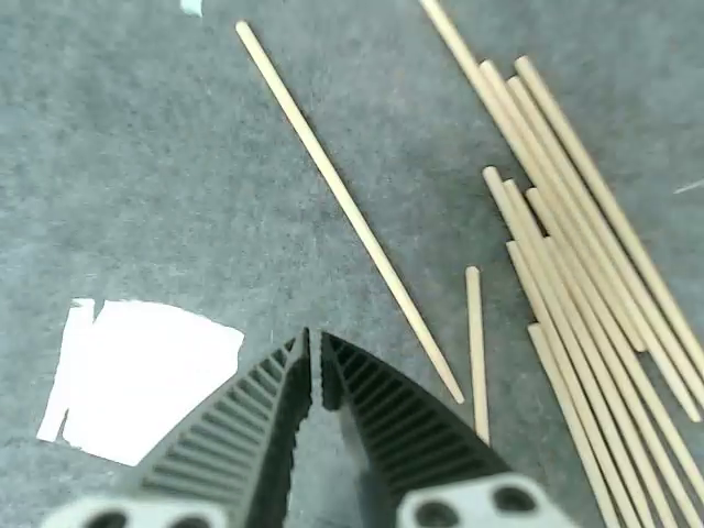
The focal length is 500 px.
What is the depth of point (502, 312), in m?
0.230
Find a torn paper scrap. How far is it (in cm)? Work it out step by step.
Pixel: (138, 365)
Endpoints: (121, 462), (162, 305)
Span in pixels = √((162 − 121)² + (462 − 305)²) = 162 px
Actual span ≈ 7.6 cm
Distance = focal length × actual span / span in pixels = 500 × 7.6 / 162 = 23.5 cm
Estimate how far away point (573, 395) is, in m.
0.231
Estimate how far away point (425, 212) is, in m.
0.225
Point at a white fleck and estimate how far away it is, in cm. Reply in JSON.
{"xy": [697, 184], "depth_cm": 22.9}
